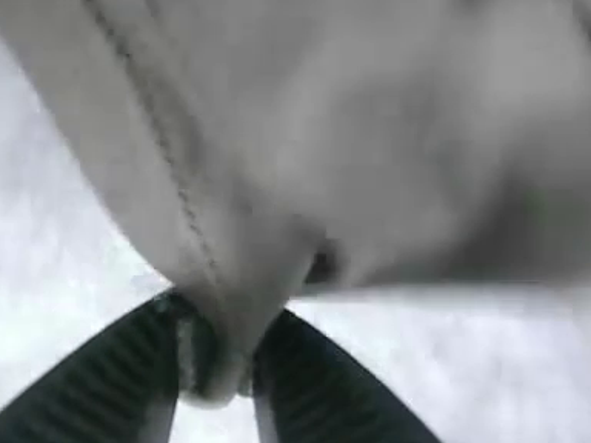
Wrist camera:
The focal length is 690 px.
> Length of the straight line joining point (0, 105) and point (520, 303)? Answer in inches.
about 4.1 in
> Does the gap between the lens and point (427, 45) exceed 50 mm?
yes
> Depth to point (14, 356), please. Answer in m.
about 0.184 m
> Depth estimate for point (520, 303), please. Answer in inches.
about 5.4 in
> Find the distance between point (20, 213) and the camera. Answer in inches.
about 5.6 in
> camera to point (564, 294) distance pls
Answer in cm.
about 13.1 cm
